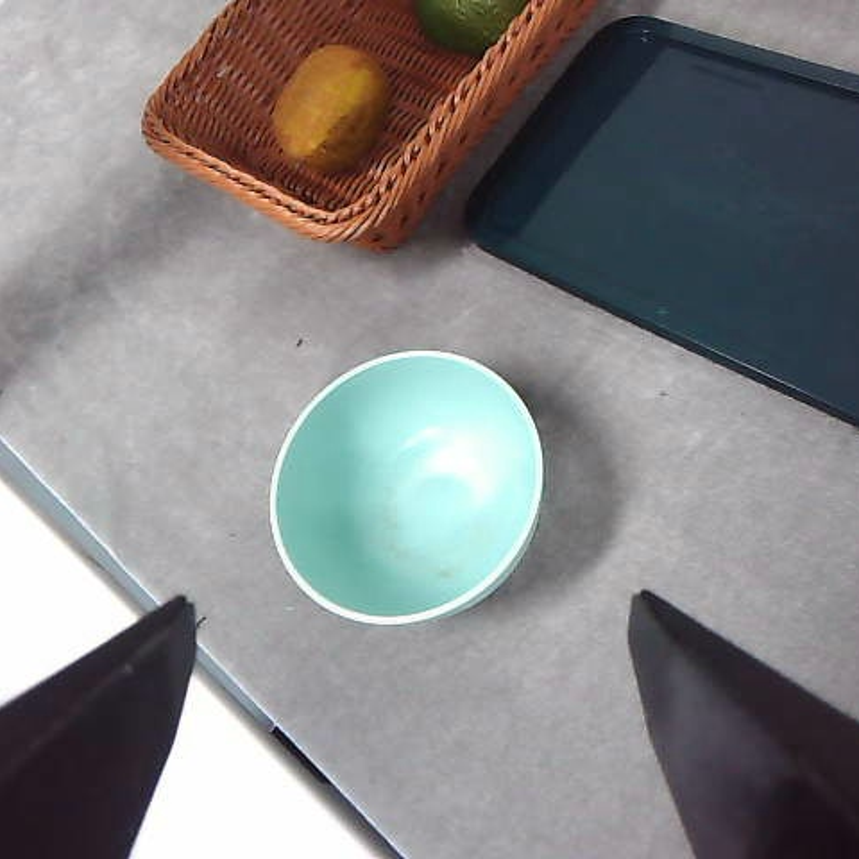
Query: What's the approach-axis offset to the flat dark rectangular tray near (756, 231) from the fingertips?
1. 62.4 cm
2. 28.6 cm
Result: 2
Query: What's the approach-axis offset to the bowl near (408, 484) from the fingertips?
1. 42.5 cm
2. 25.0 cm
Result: 2
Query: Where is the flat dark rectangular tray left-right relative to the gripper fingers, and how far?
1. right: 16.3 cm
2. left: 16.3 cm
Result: 1
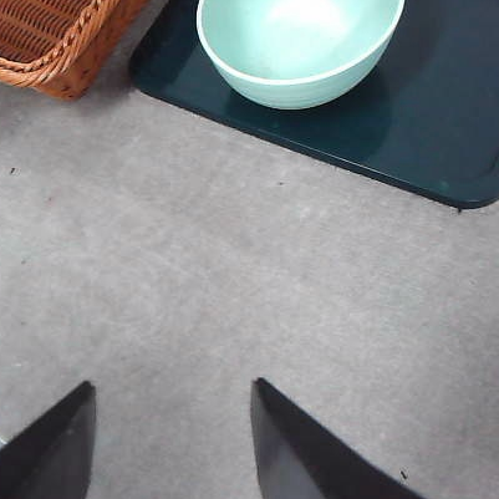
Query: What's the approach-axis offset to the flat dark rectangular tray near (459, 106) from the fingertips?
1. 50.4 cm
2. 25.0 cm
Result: 2
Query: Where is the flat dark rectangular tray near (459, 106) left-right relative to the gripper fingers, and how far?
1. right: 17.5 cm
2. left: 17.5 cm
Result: 1
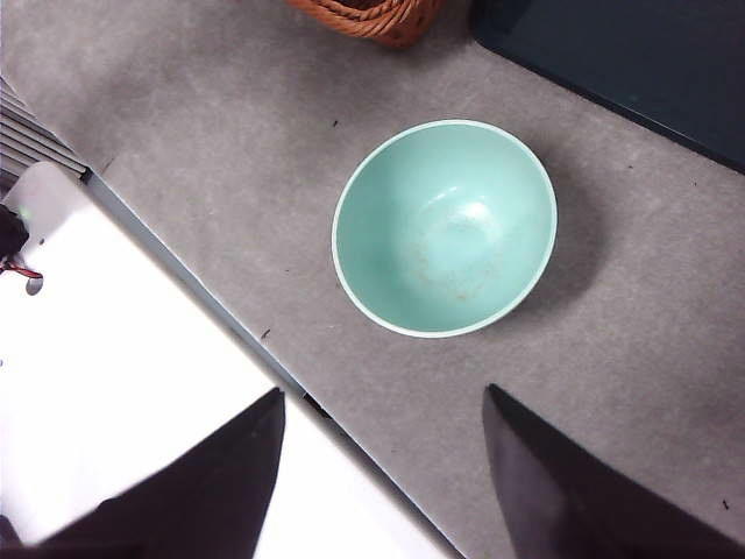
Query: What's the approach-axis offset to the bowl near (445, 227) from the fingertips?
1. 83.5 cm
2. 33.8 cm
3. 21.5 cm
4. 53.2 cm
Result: 3
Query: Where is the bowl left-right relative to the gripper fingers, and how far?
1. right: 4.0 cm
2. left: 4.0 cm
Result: 1
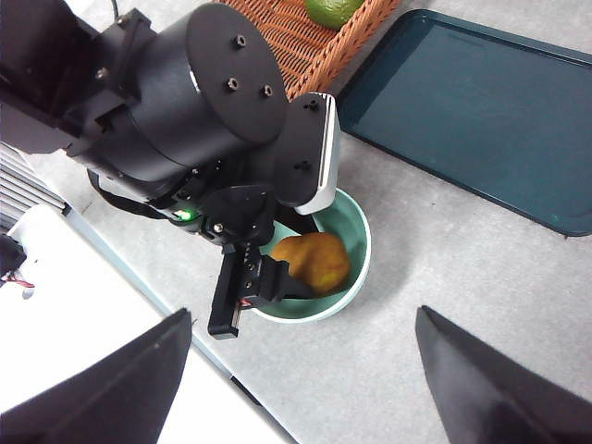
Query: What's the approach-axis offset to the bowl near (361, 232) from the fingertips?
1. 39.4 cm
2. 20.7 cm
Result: 2
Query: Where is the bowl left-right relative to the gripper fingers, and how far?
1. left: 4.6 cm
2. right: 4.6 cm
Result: 2
